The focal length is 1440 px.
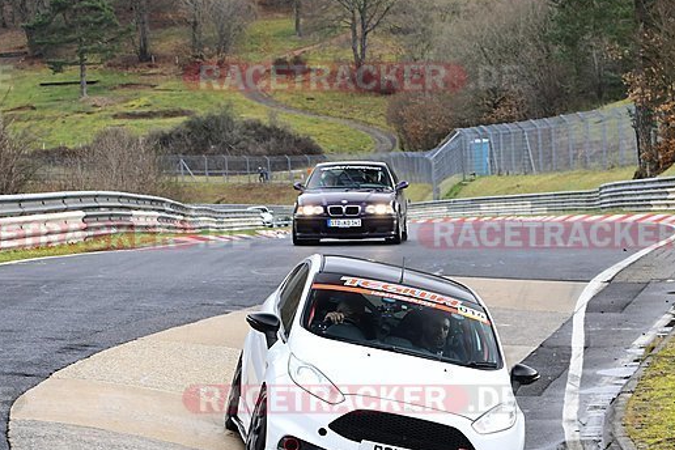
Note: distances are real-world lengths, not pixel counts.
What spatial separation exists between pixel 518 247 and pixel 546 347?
512 inches

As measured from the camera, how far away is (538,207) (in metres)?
56.1

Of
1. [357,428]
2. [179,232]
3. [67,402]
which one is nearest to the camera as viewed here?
[357,428]

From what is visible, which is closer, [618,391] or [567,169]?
[618,391]

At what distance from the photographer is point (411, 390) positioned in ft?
31.8

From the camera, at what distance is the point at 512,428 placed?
383 inches

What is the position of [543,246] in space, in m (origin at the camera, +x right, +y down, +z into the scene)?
(4.41, 0.46, 30.68)

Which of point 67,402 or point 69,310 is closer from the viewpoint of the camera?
point 67,402

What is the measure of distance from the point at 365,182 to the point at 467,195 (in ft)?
165

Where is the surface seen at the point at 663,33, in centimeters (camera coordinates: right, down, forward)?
(1362, -800, 6012)

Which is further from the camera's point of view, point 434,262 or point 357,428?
point 434,262

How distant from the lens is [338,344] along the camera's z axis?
33.3 ft

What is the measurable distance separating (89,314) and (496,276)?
8.64 m

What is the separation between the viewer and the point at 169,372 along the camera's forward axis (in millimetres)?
14149

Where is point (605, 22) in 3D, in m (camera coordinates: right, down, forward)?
(12.74, -9.62, 68.65)

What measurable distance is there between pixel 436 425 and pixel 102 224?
26.4 m

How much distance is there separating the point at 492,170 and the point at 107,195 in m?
45.1

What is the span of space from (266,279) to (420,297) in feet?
41.2

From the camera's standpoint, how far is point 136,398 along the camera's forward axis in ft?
41.1

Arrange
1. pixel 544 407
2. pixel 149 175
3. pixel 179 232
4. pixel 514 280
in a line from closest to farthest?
1. pixel 544 407
2. pixel 514 280
3. pixel 179 232
4. pixel 149 175

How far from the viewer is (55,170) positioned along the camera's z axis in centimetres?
5561

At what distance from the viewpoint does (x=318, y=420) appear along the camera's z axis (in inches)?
371

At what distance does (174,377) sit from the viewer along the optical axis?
547 inches
